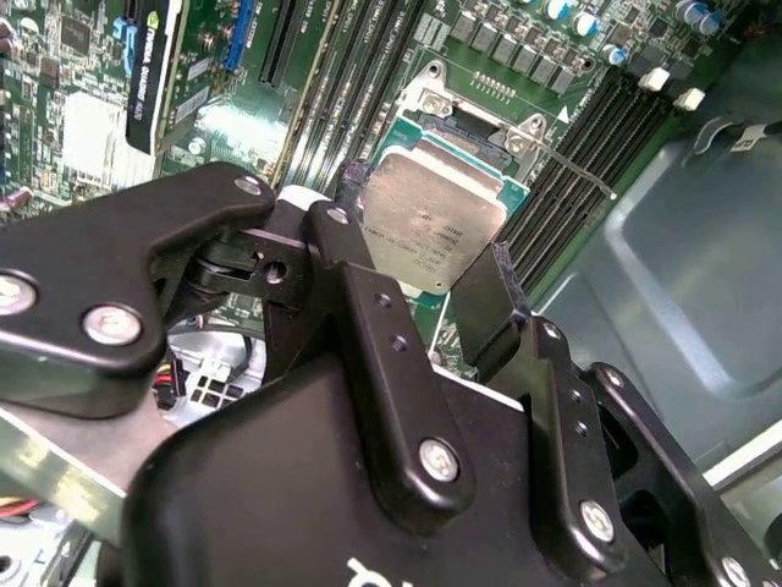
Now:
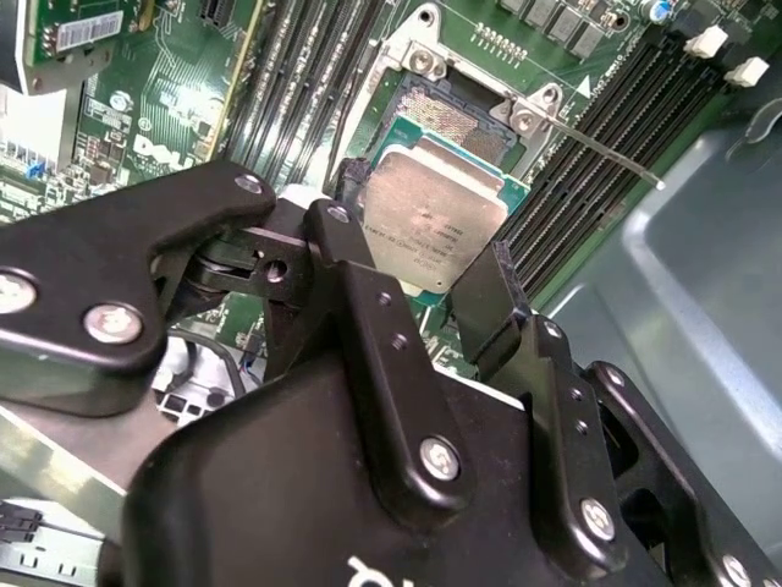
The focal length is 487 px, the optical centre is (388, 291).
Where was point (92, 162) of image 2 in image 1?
hidden
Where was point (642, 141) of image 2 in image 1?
[614, 154]
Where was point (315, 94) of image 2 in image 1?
[349, 133]
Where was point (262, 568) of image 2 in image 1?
on the gripper
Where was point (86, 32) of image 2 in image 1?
[189, 107]
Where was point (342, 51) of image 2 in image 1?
[370, 99]
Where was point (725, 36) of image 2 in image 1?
[667, 74]
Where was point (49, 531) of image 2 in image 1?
hidden
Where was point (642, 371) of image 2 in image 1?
[619, 339]
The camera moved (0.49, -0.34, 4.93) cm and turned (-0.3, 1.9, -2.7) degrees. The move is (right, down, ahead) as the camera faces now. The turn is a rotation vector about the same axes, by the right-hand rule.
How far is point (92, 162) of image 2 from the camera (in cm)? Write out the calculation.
In image 1: hidden, so can't triangulate
Depth ≈ 20.7 cm
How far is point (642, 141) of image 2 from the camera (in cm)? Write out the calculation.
In image 1: (614, 154)
Lens distortion: small
Corrected for the turn = (614, 154) rotated by (0.3, -1.9, 2.7) degrees = (601, 164)
Disparity in x = 601 - 642 = -41 px
Pixels from centre = 601 - 388 = 213 px
Depth = (focal length × move right - pixels from centre × move ahead) / disparity = (487 × 0.49 - 213 × 4.93) / (-41) = (238.63 - 1050.09) / (-41) = -811.46 / (-41) = 19.8 cm
